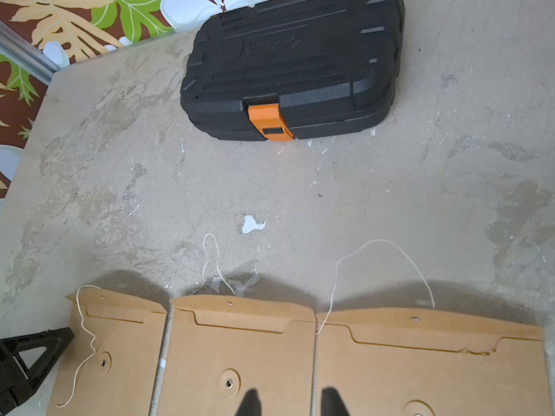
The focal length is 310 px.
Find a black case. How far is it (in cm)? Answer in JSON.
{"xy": [306, 52], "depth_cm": 31.4}
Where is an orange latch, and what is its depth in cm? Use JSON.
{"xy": [266, 119], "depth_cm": 33.4}
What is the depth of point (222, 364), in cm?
32.1
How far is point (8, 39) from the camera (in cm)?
63.9
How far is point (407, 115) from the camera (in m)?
0.327
